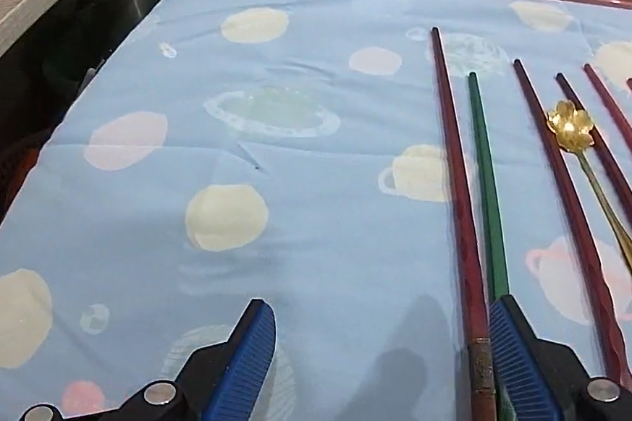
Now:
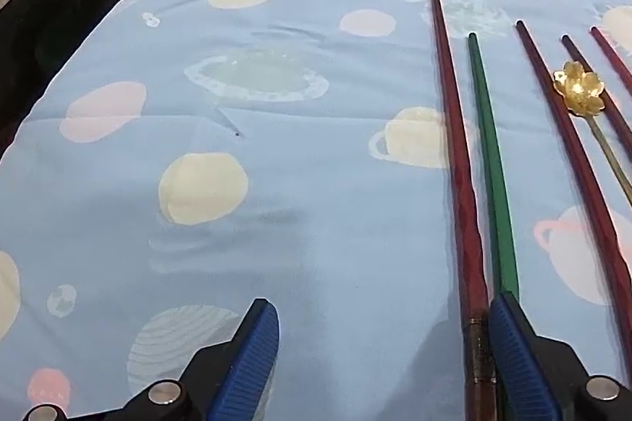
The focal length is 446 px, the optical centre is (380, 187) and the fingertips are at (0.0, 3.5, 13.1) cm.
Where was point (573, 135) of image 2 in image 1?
[564, 170]
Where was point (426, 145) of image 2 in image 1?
[430, 180]
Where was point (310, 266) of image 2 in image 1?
[326, 290]
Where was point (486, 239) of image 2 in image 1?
[484, 265]
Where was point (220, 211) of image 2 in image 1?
[243, 239]
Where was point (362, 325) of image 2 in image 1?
[374, 344]
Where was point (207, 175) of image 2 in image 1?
[230, 205]
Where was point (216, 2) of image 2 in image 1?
[231, 36]
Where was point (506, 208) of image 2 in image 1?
[500, 237]
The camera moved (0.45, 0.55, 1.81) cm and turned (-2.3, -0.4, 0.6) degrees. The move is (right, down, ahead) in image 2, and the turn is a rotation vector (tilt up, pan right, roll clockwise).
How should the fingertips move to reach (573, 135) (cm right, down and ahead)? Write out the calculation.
Match in image 1: (564, 170)
Lens distortion: too large to triangulate
Depth ≈ 17.5 cm
Right of the camera ≈ 8.2 cm
Down from the camera ≈ -2.2 cm
From the fingertips = (right, down, depth) - fingertips = (8.2, -2.2, 17.5) - (0.0, 3.5, 13.1) = (8.2, -5.7, 4.4) cm
Between the fingers? no
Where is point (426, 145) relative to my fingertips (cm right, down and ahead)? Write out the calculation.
Match in image 1: (430, 180)
Lens distortion: small
With the camera's turn undone = (430, 180) rotated by (2.3, 0.4, -0.6) degrees = (433, 162)
Disparity in y = 162 - 145 = 17 px
Pixels from centre = 162 - 187 = -25 px
Depth = (focal length · move down - pixels from centre · move ahead) / disparity = (446 · 0.55 - (-25) · 1.81) / 17 = (245.3 - (-45.25)) / 17 = 290.55 / 17 = 17.1 cm
Right of the camera = (x - centre x) · depth / focal length = (426 - 380) · 17.1 / 446 = 1.8 cm
Down from the camera = (y - centre y) · depth / focal length = (145 - 187) · 17.1 / 446 = -1.6 cm
From the fingertips = (right, down, depth) - fingertips = (1.8, -1.6, 17.1) - (0.0, 3.5, 13.1) = (1.8, -5.1, 4.0) cm
Between the fingers? no
